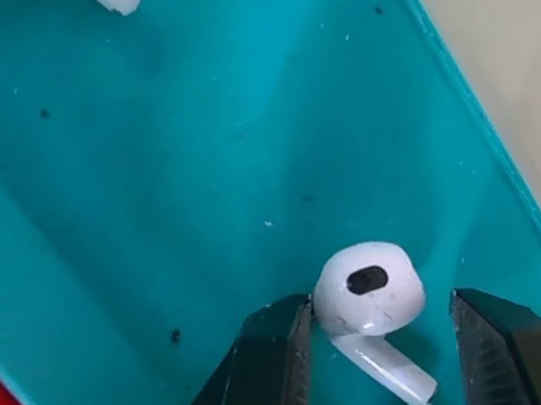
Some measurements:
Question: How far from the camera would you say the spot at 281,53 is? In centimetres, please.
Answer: It's 10 centimetres away.

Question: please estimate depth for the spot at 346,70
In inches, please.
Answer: It's roughly 4 inches from the lens.

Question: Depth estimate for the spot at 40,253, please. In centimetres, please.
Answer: Depth: 10 centimetres.

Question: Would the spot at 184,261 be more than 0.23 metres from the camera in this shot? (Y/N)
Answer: N.

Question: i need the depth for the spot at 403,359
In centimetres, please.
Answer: It's 10 centimetres away.

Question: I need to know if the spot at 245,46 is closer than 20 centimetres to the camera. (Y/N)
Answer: Y.

